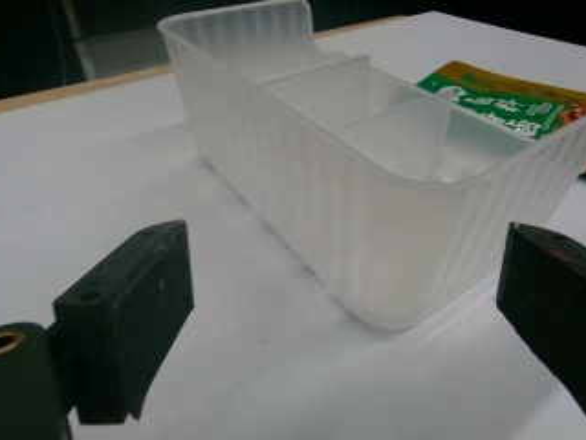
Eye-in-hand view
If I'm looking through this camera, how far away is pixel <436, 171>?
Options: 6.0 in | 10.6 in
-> 10.6 in
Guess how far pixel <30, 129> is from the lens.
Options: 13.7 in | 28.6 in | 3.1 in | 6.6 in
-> 13.7 in
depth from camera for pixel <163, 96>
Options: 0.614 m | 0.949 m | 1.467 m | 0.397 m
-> 0.397 m
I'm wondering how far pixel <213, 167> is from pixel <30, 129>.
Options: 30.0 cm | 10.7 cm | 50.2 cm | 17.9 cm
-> 17.9 cm
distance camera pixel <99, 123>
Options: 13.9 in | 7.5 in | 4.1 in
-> 13.9 in
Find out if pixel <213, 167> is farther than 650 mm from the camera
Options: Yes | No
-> No
